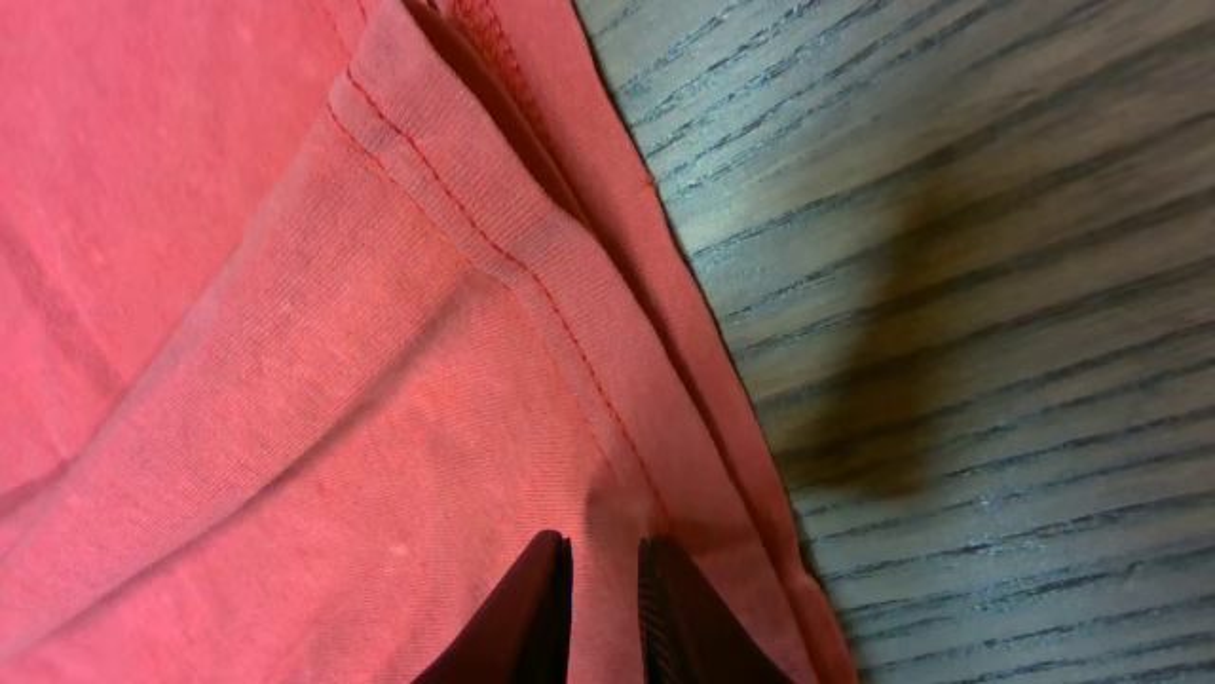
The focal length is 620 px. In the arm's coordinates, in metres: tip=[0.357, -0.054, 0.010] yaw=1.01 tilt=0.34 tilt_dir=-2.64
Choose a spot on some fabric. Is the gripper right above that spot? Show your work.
Fabric: pixel (365, 367)
Where the gripper would land: (625, 518)
Offset right in the image ≈ -0.049 m
Offset up in the image ≈ 0.024 m
Image right, in the arm's axes = (cos(yaw), sin(yaw)) = (cos(1.01), sin(1.01)) = (0.532, 0.847)
Image up, in the arm's axes = (-sin(yaw), cos(yaw)) = (-0.847, 0.532)
Move = offset right * image right + offset up * image up = -0.049 * (0.532, 0.847) + 0.024 * (-0.847, 0.532) = (-0.046, -0.029) m
Target = tip + move = (0.357, -0.054) + (-0.046, -0.029) = (0.311, -0.083) m
Length of the move = sqrt((-0.046)^2 + (-0.029)^2) = 0.054 m
Lined up (within 0.02 m)? 0.054 >= 0.02, so no
